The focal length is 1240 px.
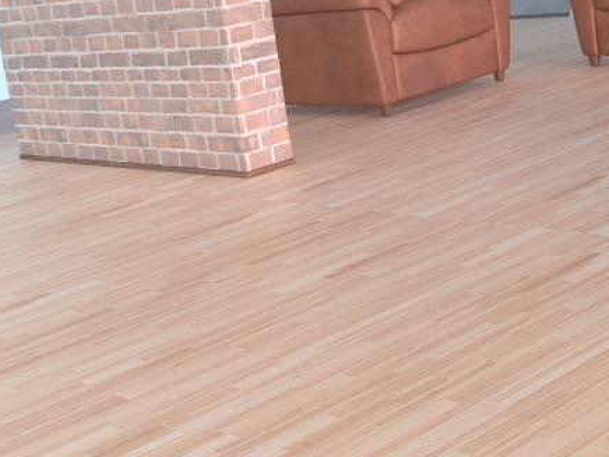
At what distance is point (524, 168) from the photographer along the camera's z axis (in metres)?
3.50

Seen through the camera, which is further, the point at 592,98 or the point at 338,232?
the point at 592,98

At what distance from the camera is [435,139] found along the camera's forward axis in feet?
13.5

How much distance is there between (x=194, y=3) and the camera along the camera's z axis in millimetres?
3891

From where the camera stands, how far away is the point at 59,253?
3.30 meters

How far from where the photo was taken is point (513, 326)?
2.26 m

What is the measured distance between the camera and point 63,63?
14.9 ft

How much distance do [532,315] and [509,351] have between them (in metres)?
0.18

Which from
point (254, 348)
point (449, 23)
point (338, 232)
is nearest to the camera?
point (254, 348)

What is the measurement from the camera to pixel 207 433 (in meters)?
1.98

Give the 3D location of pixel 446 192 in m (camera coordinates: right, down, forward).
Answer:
(0.38, -0.10, 3.36)

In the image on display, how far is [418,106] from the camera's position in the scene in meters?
4.81

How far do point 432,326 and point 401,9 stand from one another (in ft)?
8.41

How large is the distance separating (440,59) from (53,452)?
316 cm

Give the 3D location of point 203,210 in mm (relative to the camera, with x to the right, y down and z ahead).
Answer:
(-292, -53, 3564)

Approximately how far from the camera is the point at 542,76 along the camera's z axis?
513 cm

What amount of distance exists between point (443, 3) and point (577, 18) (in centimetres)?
68

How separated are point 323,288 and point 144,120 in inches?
70.3

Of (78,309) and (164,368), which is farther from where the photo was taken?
(78,309)

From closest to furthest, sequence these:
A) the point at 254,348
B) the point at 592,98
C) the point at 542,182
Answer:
the point at 254,348
the point at 542,182
the point at 592,98

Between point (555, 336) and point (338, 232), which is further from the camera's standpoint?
point (338, 232)

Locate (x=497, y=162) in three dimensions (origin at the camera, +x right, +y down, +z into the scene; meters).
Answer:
(0.57, -0.19, 3.63)

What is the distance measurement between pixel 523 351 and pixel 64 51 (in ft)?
9.26
